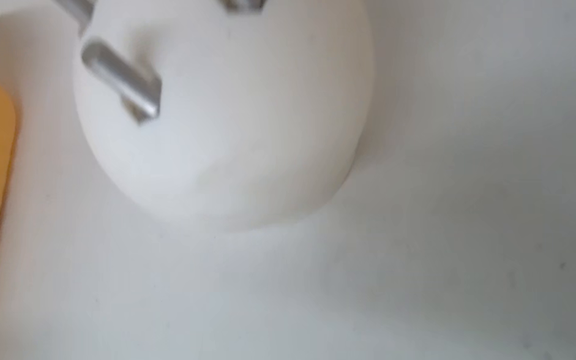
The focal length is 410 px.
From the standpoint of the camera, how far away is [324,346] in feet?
0.648

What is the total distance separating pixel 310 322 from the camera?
0.661ft

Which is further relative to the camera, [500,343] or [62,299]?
[62,299]

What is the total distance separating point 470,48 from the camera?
0.711 ft

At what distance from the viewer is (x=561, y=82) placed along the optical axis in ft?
0.670

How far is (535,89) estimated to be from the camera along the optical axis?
206mm

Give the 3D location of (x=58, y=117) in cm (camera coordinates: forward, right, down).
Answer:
(27.5, -16.9, -4.4)

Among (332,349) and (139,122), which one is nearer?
(139,122)

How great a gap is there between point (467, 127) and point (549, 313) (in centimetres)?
7.7

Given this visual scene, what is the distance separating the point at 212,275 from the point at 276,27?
130 millimetres

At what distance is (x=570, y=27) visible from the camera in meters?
0.209

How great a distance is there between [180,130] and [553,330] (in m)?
0.159

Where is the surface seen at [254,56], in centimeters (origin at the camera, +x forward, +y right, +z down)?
(13.2, -1.2, -3.7)

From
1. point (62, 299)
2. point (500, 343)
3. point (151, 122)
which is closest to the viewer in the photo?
point (151, 122)

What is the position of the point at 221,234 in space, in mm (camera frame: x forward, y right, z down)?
(222, -37, 28)

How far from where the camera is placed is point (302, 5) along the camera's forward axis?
0.459 ft

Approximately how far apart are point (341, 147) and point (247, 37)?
0.053 metres

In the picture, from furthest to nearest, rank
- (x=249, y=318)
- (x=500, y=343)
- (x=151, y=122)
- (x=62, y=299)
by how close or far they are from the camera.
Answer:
1. (x=62, y=299)
2. (x=249, y=318)
3. (x=500, y=343)
4. (x=151, y=122)

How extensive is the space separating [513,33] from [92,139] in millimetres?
193

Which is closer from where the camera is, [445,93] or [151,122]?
[151,122]

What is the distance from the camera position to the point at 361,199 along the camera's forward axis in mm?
210

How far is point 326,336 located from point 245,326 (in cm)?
3.9

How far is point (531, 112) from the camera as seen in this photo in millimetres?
204
